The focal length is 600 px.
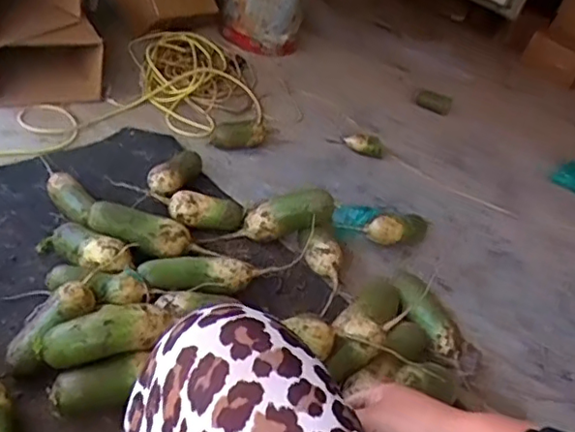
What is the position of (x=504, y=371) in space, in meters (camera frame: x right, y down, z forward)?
(0.374, 0.268, 1.036)

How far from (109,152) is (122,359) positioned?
535 millimetres

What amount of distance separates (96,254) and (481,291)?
2.326 ft

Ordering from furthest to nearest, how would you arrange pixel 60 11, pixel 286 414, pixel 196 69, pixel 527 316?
pixel 196 69, pixel 60 11, pixel 527 316, pixel 286 414

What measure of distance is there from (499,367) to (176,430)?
0.818 m

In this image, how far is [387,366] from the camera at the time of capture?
3.004 ft

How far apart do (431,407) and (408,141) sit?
1.023m

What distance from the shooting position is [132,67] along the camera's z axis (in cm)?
145.9

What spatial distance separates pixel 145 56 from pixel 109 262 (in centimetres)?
71.7

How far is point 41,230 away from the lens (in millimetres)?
1030

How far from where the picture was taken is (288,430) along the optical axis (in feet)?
1.152

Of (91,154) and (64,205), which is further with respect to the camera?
(91,154)

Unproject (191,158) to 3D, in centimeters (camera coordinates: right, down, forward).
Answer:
(-18.9, -11.3, 118.3)

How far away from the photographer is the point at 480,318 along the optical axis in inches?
44.01

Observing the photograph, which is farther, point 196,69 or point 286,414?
point 196,69

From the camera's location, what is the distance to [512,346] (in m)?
1.091

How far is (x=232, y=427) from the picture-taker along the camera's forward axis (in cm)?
34.8

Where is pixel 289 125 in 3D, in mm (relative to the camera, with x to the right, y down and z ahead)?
(6, -217, 1444)

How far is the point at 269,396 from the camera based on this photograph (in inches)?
14.02

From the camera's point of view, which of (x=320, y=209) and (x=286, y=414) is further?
(x=320, y=209)

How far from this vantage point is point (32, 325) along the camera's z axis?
805 mm

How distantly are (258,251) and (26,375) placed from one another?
455mm

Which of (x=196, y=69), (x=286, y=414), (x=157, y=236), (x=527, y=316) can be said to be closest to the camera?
(x=286, y=414)
